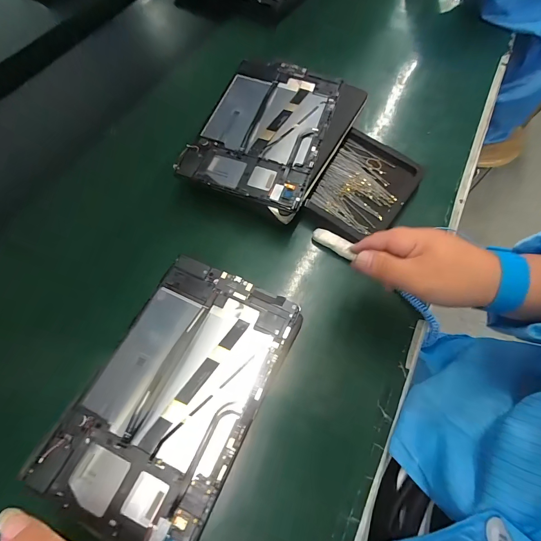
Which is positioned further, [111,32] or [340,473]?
[111,32]

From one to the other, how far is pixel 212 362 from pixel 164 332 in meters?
0.060

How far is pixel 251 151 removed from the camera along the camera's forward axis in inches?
14.93

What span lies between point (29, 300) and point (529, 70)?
99.3cm

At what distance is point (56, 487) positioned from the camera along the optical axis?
0.257m

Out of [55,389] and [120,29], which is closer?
[55,389]

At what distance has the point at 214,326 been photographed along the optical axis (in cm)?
31.7

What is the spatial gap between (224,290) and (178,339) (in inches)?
2.67

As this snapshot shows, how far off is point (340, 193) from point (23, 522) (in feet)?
1.357

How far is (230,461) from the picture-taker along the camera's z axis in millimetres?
266

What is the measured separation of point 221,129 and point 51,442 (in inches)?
14.75

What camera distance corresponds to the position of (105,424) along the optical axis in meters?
0.277

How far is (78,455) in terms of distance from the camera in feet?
0.870

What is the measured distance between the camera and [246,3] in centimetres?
59.2

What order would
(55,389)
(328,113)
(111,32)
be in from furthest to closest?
(111,32)
(328,113)
(55,389)

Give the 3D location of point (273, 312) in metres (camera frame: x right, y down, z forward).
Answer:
(0.004, 0.045, 0.324)

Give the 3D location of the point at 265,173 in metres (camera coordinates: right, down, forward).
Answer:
(-0.005, -0.114, 0.365)

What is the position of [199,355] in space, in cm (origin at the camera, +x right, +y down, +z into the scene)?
(-6.9, 8.4, 30.4)

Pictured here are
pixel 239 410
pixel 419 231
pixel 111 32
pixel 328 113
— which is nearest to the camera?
pixel 419 231

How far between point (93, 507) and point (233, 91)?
479 mm

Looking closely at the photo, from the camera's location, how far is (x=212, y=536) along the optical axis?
267 millimetres

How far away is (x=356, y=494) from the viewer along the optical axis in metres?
0.269

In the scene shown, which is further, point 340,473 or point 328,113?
point 328,113
